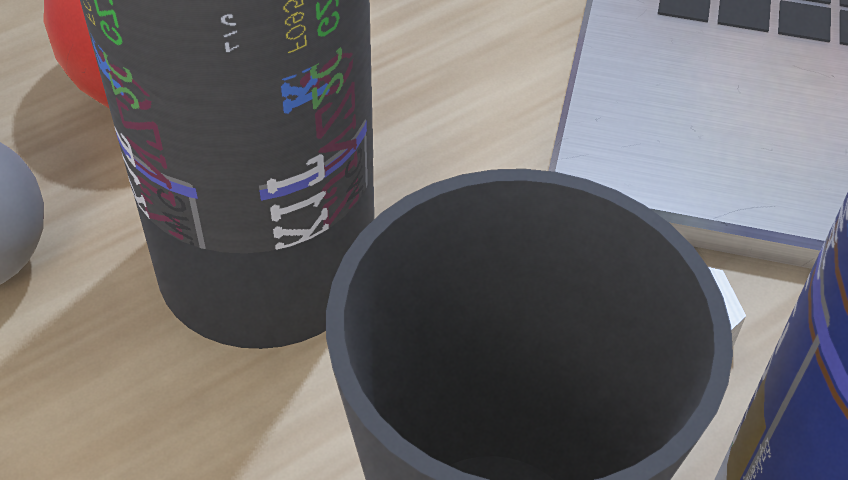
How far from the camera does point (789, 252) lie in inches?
12.16

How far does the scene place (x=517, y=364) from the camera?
0.810 feet

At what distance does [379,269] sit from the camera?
207 millimetres

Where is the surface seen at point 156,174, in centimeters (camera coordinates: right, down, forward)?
(-5.9, -1.4, 25.0)

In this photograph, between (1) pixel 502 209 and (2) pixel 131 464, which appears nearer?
(1) pixel 502 209

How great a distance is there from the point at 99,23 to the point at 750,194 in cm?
18.2

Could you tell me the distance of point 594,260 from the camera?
0.718ft

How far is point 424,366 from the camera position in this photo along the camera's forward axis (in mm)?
238

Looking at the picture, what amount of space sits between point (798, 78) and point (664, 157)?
5.6cm

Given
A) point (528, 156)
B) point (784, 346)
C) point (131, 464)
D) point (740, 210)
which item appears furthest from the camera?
point (528, 156)

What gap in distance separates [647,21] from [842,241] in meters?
0.204

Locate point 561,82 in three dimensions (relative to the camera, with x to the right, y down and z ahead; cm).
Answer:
(4.4, -5.0, 36.0)

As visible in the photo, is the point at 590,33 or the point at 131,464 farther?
the point at 590,33

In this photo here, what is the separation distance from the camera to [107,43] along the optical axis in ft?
0.738

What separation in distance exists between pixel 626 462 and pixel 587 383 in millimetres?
18

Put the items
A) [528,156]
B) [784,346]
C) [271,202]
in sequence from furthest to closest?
[528,156]
[271,202]
[784,346]

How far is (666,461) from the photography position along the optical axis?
0.174 meters

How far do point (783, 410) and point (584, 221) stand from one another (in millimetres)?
49

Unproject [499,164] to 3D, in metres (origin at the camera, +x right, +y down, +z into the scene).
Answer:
(0.022, -0.022, 0.337)

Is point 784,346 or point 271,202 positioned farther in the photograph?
point 271,202

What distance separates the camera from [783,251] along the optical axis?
30.9 centimetres

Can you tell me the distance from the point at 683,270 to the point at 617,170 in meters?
0.123

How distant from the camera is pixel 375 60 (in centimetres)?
36.5
